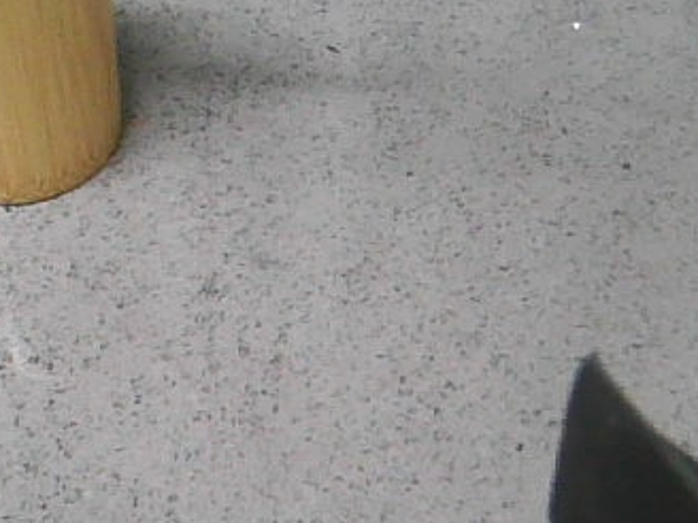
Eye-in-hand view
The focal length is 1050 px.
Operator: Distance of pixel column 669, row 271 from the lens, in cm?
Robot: 38.8 centimeters
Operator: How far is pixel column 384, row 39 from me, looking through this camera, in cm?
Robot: 45.0 centimeters
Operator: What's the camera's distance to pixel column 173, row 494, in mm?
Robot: 318 millimeters
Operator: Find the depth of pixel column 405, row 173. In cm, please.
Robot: 40.4 centimeters
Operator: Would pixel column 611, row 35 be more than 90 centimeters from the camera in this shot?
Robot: No
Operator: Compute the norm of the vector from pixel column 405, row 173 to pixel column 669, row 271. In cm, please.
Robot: 9.9 centimeters
